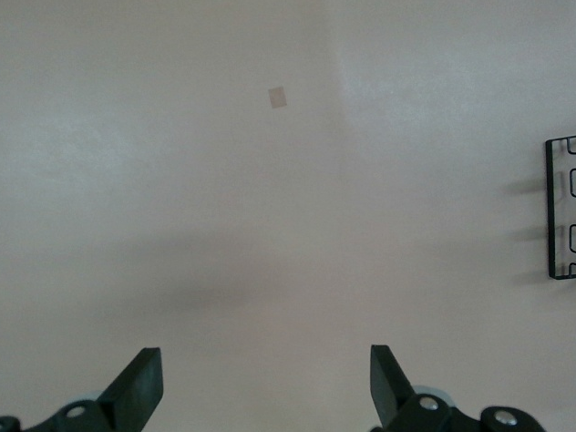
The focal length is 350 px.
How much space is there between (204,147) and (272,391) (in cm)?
44.0

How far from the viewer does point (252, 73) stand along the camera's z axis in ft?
1.785

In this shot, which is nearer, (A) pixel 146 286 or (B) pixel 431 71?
(B) pixel 431 71

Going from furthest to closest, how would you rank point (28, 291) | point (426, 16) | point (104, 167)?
point (28, 291), point (104, 167), point (426, 16)

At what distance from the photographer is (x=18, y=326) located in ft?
2.044

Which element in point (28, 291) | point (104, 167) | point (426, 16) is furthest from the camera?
point (28, 291)

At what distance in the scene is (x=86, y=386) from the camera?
637mm

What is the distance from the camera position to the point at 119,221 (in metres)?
0.588

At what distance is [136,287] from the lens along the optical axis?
0.604 m

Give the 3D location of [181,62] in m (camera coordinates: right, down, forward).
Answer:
(-0.164, -0.237, 0.545)

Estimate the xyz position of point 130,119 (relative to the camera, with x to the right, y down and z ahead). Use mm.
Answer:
(-250, -153, 561)

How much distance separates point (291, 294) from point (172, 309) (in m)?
0.207

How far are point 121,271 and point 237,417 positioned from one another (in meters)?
0.336

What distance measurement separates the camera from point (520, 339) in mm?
594

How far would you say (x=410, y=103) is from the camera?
0.543 m

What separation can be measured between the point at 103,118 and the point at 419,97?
0.498 m

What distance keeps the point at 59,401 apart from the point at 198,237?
1.352ft

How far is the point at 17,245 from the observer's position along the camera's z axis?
1.968 feet

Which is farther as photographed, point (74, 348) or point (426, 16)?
point (74, 348)

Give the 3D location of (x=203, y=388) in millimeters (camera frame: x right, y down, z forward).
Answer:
(-152, 311, 630)

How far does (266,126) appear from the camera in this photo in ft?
1.823

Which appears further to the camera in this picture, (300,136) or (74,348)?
(74,348)

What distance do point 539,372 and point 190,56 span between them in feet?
2.570
